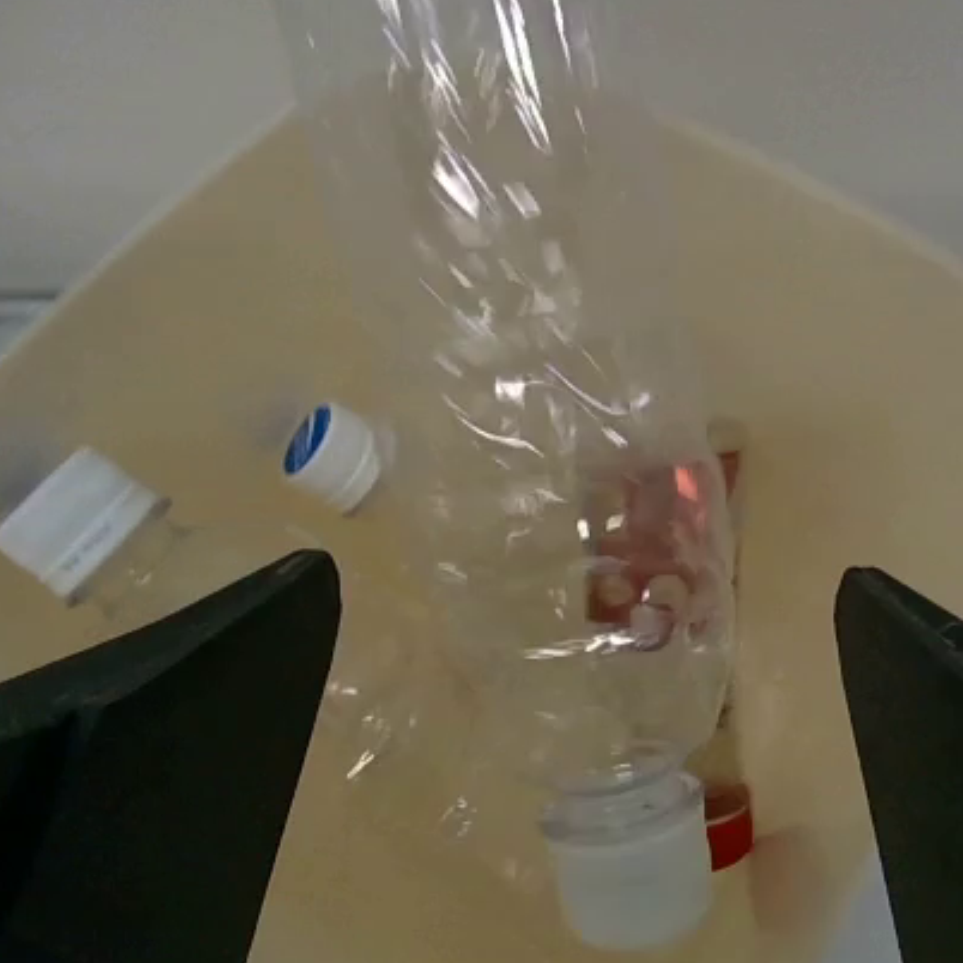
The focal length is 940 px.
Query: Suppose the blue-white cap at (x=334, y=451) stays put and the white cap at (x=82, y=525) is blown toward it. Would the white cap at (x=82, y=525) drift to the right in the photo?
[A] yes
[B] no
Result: [A]
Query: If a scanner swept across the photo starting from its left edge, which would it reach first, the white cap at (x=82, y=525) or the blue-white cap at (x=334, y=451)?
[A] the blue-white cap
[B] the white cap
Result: [B]
